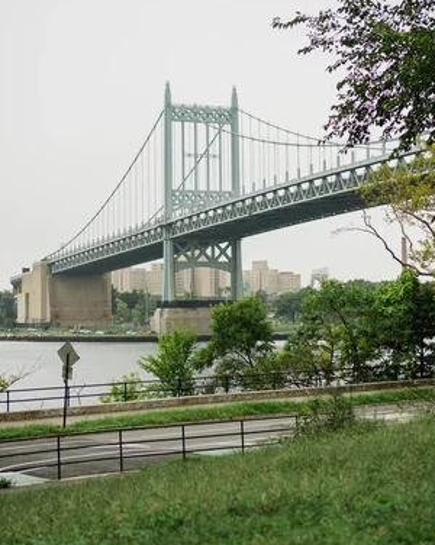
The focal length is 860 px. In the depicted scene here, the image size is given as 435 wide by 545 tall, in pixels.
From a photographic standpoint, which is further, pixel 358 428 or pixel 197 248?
pixel 197 248

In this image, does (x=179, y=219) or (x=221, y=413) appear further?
(x=179, y=219)

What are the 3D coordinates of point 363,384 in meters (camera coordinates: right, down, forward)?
(4.87, 3.76, 28.74)

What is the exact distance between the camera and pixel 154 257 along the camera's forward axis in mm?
72894

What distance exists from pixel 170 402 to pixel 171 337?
704 inches

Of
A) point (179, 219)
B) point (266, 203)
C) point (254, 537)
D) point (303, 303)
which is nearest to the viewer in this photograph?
point (254, 537)

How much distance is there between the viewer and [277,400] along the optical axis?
82.4 ft

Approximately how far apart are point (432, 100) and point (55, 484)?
8.06m

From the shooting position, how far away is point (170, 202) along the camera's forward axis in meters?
71.4

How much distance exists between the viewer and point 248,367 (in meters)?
36.5

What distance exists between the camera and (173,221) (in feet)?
214

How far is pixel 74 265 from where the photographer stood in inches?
3025

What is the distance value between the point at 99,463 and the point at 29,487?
318 cm

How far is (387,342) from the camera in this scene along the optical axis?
33665 millimetres

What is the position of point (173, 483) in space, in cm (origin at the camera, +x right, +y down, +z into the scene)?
(-50, 240, 972)

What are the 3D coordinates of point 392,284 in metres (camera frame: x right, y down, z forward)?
(7.05, 0.50, 34.75)

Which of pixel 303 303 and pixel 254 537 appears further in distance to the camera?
pixel 303 303

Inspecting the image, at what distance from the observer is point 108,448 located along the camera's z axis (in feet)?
57.1

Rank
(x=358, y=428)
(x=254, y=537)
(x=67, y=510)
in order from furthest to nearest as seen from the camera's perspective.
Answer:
1. (x=358, y=428)
2. (x=67, y=510)
3. (x=254, y=537)

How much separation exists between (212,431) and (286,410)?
13.0 ft

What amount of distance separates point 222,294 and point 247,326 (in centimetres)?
3866

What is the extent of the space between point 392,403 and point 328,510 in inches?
699

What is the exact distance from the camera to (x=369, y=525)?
6.63 m
